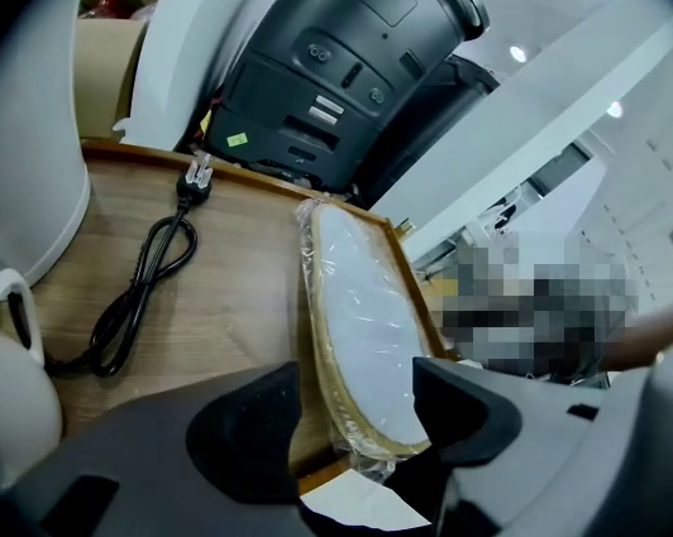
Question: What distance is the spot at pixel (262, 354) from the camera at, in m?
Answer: 0.14

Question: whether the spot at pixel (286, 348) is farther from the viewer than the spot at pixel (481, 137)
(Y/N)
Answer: N

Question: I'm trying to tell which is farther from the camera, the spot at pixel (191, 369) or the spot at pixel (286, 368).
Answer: spot at pixel (191, 369)

